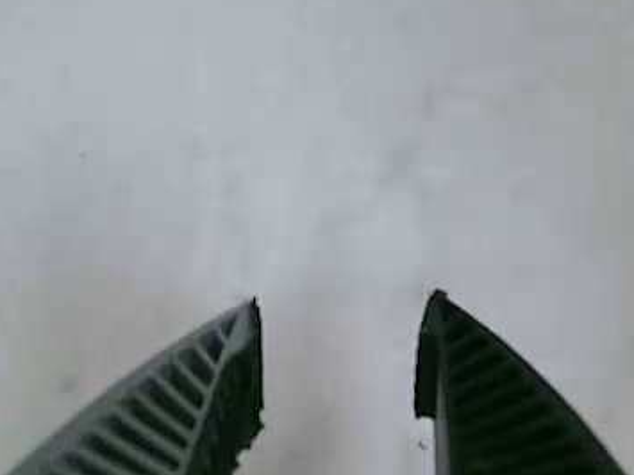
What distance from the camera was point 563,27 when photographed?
18.8 centimetres

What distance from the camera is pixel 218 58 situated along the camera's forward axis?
21.4 centimetres

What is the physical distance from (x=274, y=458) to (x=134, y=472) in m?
0.081

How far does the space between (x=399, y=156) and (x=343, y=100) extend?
0.022 m

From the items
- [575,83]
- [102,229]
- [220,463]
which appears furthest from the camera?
[102,229]

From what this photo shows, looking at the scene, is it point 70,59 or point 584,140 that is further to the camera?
point 70,59

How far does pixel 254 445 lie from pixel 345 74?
0.092 m

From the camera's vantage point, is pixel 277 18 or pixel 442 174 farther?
pixel 277 18

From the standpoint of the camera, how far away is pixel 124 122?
216 mm

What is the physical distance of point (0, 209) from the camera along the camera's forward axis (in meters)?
0.216

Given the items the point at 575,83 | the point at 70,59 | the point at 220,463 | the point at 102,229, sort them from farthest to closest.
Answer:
the point at 70,59
the point at 102,229
the point at 575,83
the point at 220,463

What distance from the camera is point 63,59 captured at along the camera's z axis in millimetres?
230

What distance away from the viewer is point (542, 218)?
0.567ft

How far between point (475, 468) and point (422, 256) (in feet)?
0.275

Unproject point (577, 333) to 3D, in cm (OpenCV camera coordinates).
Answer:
(5.2, 1.9, 16.3)

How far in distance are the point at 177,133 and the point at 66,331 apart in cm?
5.7

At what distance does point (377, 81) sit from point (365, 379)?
0.073m

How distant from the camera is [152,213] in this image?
0.663 feet

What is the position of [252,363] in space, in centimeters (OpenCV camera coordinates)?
(-1.0, 1.9, 12.3)

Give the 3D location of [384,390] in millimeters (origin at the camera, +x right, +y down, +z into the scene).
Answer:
(14, 31, 169)

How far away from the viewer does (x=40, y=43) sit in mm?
235

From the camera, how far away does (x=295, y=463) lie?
16.9 centimetres

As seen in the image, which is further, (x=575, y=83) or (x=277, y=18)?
(x=277, y=18)
